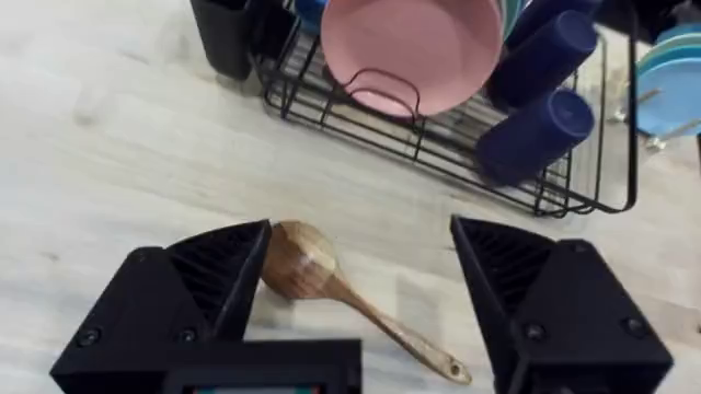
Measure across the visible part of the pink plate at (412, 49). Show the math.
Physical size ≈ 17.3 cm
Edge pixels: (325, 58), (497, 58)
Size in pixels = 497 − 325 = 172 px
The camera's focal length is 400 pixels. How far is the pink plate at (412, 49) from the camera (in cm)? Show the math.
Distance = focal length × physical size / size in pixels = 400 × 17.3 / 172 = 40.2 cm
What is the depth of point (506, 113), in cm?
51.1
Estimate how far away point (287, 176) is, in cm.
41.4
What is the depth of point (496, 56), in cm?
38.6
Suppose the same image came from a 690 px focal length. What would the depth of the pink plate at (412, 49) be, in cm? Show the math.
Distance = focal length × physical size / size in pixels = 690 × 17.3 / 172 = 69.4 cm
